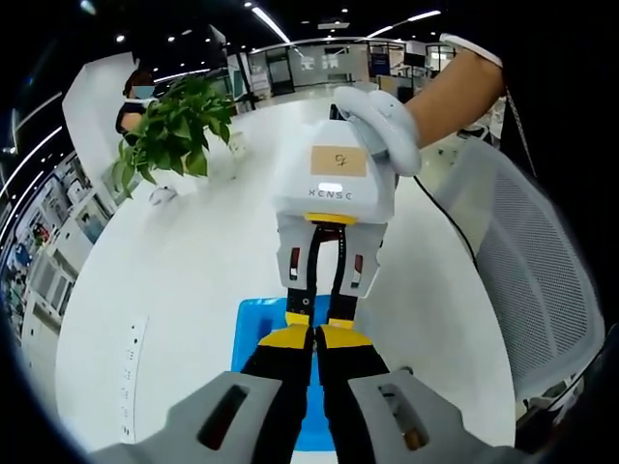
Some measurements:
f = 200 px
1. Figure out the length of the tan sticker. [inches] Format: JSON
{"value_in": 1.0}
